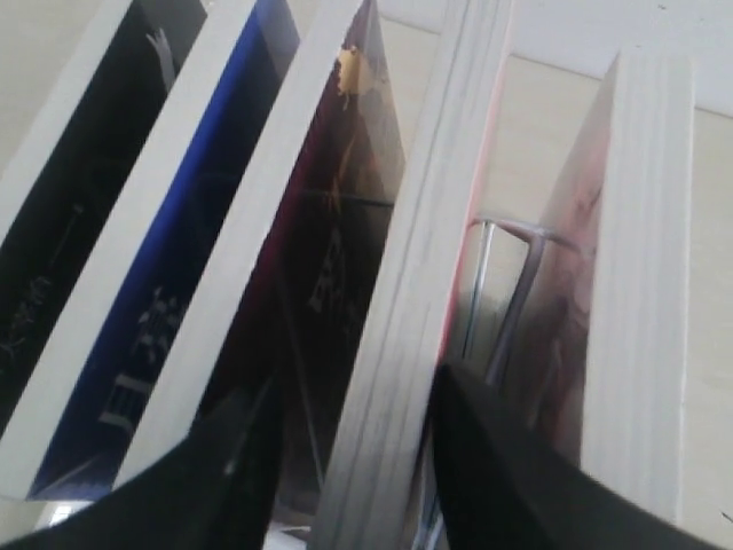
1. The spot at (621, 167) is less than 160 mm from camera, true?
yes
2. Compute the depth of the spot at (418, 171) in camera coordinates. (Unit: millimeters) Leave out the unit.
128
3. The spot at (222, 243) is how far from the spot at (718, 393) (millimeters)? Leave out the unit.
290
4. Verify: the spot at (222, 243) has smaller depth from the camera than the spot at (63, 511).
yes
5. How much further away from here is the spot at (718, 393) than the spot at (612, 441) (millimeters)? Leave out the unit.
202
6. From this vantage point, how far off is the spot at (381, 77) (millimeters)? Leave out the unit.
180
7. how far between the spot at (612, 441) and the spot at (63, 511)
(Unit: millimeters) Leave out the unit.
305
